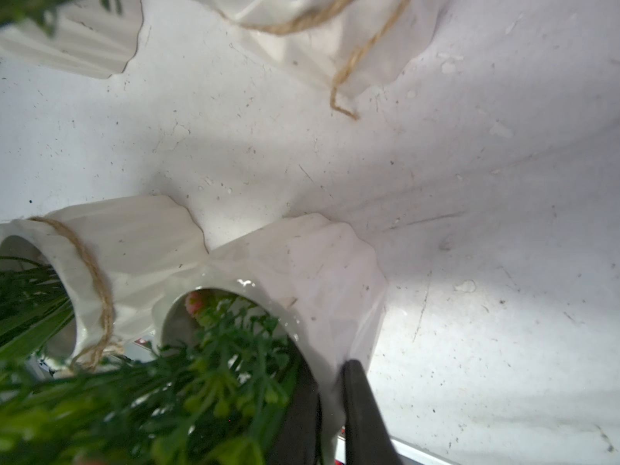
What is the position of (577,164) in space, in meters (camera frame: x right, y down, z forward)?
(0.115, -0.027, 0.103)

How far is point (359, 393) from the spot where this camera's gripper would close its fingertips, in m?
0.02

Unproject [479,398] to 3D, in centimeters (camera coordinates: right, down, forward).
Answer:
(9.6, 8.8, 14.3)

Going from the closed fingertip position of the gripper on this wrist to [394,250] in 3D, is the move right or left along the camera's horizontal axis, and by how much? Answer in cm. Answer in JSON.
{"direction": "right", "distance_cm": 4.0}

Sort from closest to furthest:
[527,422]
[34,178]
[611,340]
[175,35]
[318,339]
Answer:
[318,339], [611,340], [527,422], [175,35], [34,178]

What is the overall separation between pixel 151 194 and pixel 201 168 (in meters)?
0.06

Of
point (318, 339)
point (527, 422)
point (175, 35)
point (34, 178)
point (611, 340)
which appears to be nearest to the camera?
point (318, 339)

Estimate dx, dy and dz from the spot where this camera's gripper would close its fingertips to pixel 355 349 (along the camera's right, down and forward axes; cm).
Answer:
(0.9, -0.9, 0.0)

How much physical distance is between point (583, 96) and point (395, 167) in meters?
0.08

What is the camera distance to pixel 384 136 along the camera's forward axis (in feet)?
0.44

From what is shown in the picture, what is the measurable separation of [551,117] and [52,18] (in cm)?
25.7

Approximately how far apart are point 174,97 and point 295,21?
0.496 feet

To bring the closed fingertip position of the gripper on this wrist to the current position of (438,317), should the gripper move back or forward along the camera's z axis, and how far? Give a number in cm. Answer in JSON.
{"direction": "forward", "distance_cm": 4.6}

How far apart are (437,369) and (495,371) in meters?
0.03

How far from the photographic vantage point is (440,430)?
0.16 m

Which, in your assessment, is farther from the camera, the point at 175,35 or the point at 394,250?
the point at 175,35

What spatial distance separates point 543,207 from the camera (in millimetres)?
111

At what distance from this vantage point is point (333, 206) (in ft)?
0.51

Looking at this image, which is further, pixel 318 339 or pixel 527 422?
pixel 527 422

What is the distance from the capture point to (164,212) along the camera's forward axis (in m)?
0.19

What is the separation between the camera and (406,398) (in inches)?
6.38

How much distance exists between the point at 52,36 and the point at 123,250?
12.0cm

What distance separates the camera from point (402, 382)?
161 mm

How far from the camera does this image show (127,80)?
202 millimetres

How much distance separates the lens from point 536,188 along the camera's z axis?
11.1 centimetres

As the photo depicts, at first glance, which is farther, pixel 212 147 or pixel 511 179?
pixel 212 147

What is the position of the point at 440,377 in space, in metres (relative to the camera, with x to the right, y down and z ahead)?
(0.077, 0.079, 0.149)
